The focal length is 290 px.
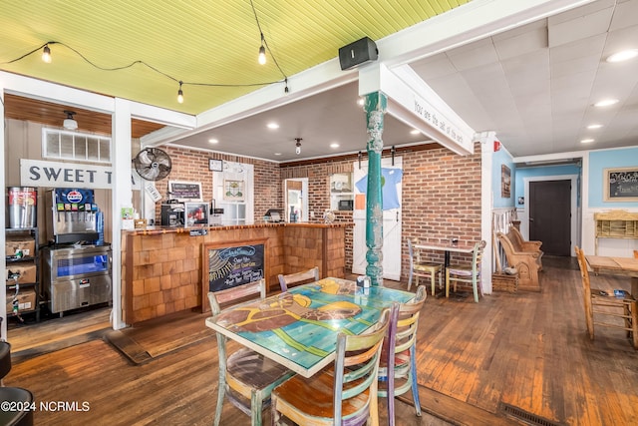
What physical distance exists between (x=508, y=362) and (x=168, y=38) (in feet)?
12.5

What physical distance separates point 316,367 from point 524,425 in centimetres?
156

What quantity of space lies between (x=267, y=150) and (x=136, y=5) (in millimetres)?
3986

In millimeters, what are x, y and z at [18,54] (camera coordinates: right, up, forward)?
(-2496, 1317, 2424)

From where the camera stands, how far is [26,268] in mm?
3438

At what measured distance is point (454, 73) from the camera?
2609 millimetres

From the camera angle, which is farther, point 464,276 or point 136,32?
point 464,276

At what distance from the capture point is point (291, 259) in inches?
185

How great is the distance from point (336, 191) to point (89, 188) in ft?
14.2

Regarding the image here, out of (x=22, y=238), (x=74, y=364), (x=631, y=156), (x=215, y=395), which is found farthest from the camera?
(x=631, y=156)

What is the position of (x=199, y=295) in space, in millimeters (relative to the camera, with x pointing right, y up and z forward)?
(-1497, -1040, 3668)

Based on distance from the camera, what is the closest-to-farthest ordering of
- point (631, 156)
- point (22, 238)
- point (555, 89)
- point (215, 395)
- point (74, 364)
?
point (215, 395) → point (74, 364) → point (555, 89) → point (22, 238) → point (631, 156)

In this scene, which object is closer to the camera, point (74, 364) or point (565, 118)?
point (74, 364)

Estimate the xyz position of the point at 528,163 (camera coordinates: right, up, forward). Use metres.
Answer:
(5.20, 1.23, 7.23)

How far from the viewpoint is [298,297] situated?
200 centimetres

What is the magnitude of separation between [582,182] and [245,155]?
728 centimetres

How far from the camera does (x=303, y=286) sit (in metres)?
2.25

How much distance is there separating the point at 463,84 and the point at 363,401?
9.37 ft

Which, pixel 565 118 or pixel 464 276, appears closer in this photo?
pixel 565 118

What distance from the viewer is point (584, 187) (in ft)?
20.3

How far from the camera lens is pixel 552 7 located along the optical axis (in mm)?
1640

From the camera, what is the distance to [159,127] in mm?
4469

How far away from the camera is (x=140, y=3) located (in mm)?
1830
